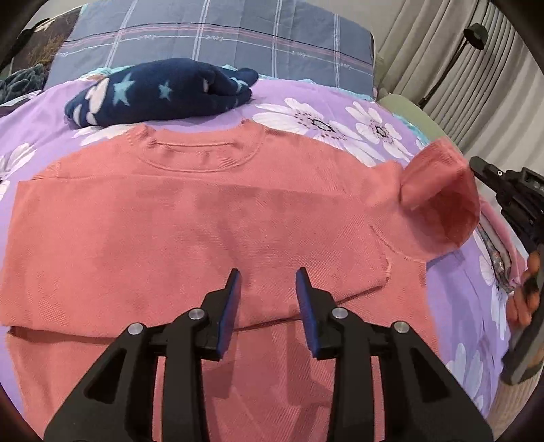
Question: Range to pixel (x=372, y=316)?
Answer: 0.15 metres.

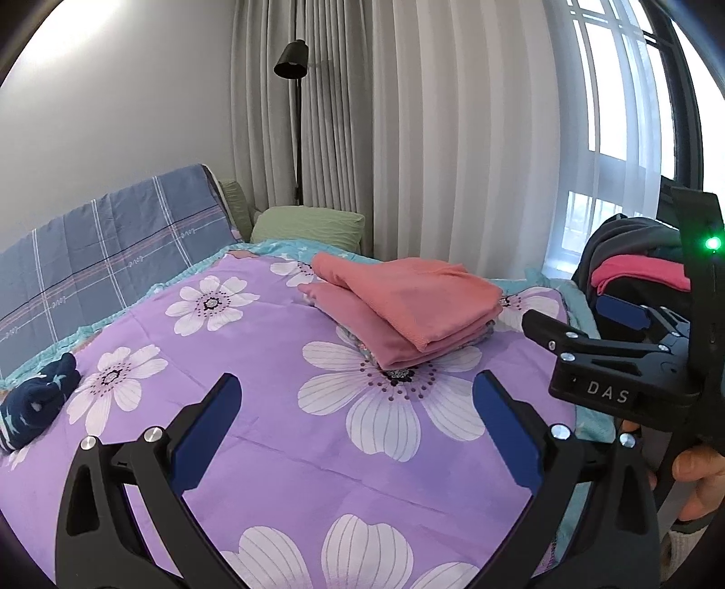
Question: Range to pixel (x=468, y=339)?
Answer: 0.38 metres.

